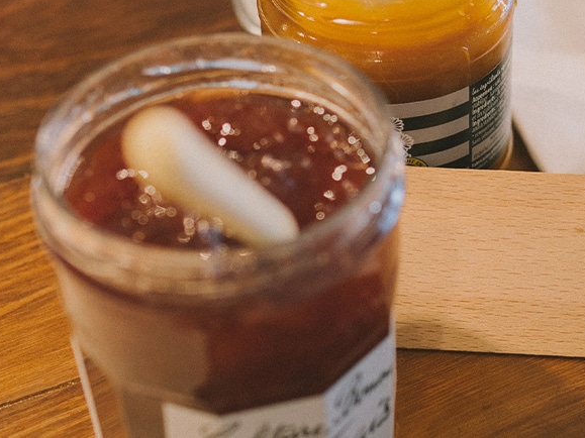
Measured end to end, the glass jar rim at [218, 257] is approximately 72 millimeters.
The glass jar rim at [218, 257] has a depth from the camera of 267 millimeters.
